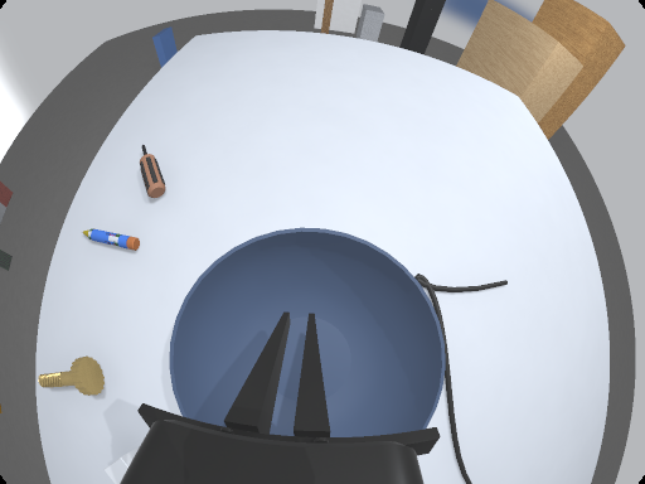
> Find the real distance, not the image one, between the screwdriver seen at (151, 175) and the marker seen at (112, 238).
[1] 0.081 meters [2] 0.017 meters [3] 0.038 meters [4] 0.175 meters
1
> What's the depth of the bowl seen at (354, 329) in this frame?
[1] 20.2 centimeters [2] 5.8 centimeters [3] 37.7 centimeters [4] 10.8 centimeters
1
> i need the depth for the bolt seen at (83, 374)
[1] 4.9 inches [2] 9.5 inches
1
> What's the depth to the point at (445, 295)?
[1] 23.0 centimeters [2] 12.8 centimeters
1
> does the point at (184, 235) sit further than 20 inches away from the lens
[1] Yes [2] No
2
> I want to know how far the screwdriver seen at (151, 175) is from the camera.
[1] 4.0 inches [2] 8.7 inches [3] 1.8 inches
2
